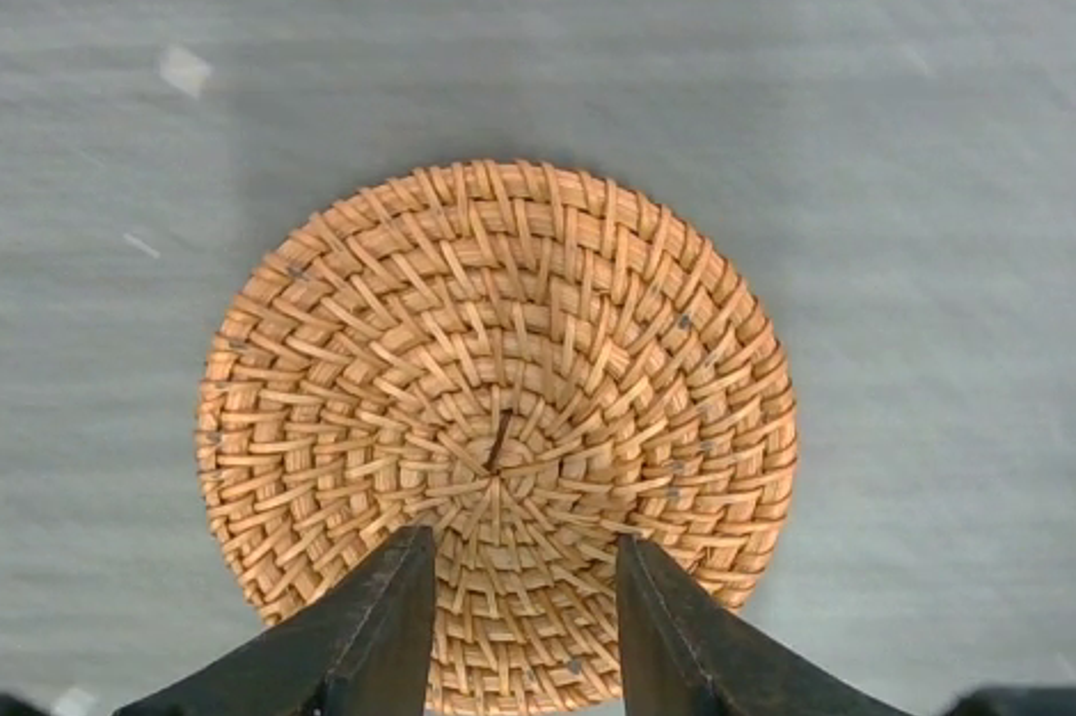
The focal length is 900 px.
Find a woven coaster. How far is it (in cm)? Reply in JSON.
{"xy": [502, 355], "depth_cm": 14.0}
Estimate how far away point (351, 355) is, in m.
0.141
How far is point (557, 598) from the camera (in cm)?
15.3
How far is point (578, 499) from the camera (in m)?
0.148
